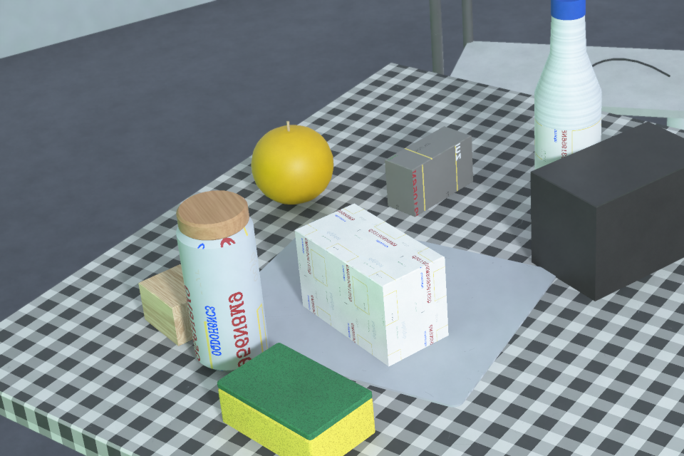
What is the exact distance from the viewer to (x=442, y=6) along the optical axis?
3.81 meters

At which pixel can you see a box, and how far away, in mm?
[372,283], 1153 mm

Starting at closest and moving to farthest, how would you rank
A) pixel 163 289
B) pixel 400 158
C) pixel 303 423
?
pixel 303 423, pixel 163 289, pixel 400 158

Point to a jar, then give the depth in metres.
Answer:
(221,279), 1.142 metres

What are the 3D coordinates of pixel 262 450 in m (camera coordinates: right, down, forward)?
(-0.061, 0.172, 1.108)

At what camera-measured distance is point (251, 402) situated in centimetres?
109.5

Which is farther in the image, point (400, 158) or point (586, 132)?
point (400, 158)

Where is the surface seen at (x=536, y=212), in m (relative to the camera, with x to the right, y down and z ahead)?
(0.173, -0.014, 1.271)

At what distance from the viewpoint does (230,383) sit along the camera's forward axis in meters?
1.12

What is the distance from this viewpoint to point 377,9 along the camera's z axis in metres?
3.83

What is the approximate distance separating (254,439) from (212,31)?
9.082 ft

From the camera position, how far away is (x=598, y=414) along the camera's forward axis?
1114 mm

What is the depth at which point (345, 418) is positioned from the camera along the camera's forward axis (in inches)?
42.51

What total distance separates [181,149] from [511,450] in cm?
221.4

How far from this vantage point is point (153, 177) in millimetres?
3111

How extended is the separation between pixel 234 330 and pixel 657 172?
0.39 m

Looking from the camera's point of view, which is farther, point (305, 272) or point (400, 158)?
point (400, 158)

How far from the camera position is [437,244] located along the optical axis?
1347mm

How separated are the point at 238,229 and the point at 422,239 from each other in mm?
275
